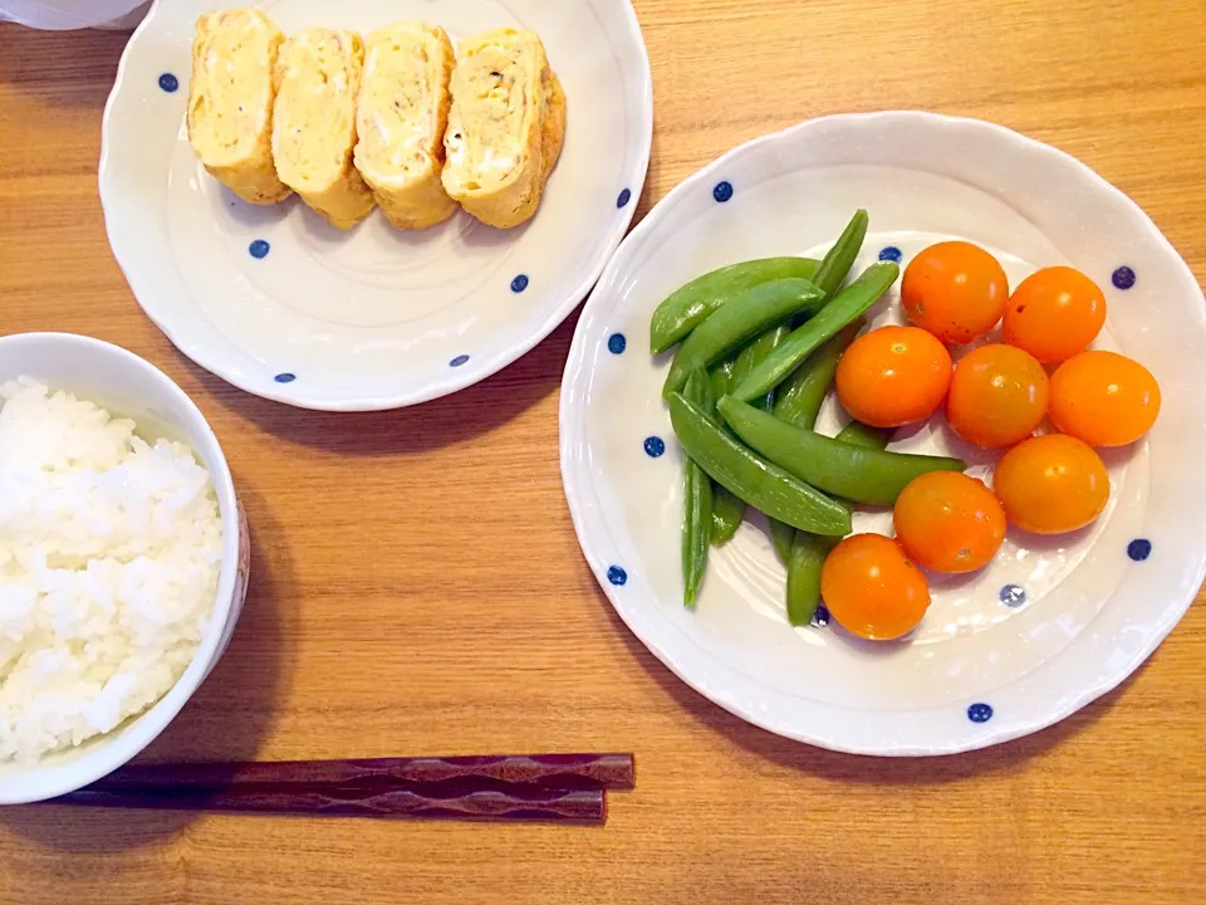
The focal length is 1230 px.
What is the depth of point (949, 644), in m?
0.303
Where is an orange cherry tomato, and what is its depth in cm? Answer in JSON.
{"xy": [1052, 484], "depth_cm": 28.7}
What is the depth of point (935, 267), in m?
0.300
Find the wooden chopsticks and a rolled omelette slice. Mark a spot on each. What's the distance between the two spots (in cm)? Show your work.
Wooden chopsticks: pixel (381, 784), depth ≈ 31.2 cm
Rolled omelette slice: pixel (406, 123), depth ≈ 33.1 cm
Gap in the image plane ≈ 17.3 cm
Depth gap = 33.1 - 31.2 = 1.9 cm
Total distance = sqrt(gap in the image plane^2 + depth gap^2) = sqrt(17.3^2 + 1.9^2) = 17.4 cm
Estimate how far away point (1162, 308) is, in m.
0.300
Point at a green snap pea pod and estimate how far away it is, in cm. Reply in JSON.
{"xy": [831, 456], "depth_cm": 30.2}
